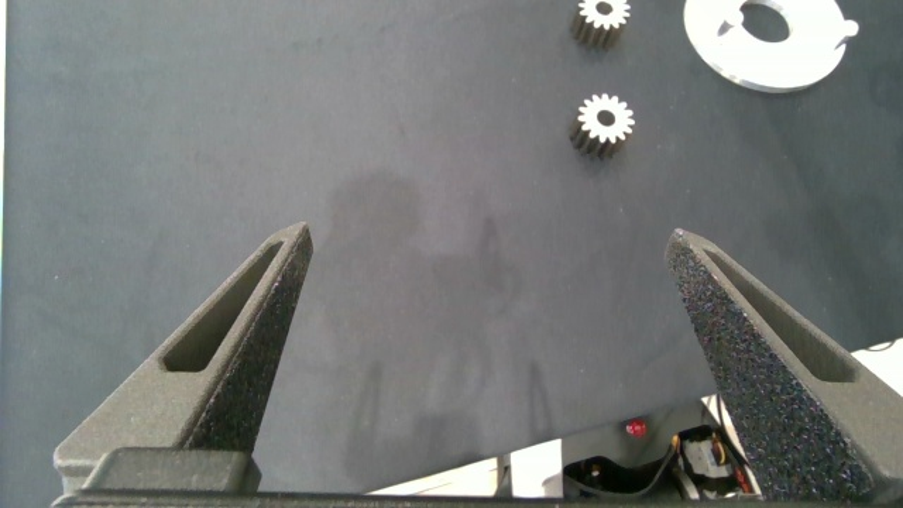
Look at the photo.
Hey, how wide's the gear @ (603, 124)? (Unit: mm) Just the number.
41
